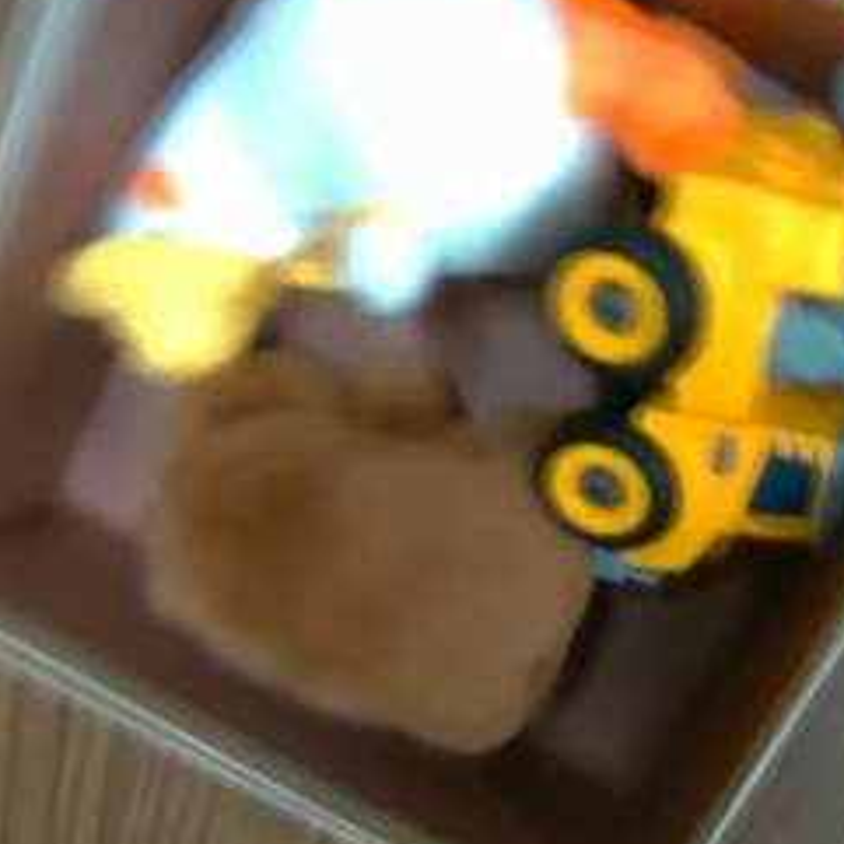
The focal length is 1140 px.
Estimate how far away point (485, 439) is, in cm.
26.0
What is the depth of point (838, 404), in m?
0.237
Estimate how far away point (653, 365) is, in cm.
23.0
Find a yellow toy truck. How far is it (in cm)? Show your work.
Pixel: (716, 457)
Edge pixels: (700, 562), (731, 143)
Span in the image = √((731 - 700)² + (562 - 143)²) = 420 px
Actual span ≈ 8.7 cm
Depth = focal length · actual span / span in the image = 1140 · 8.7 / 420 = 23.6 cm
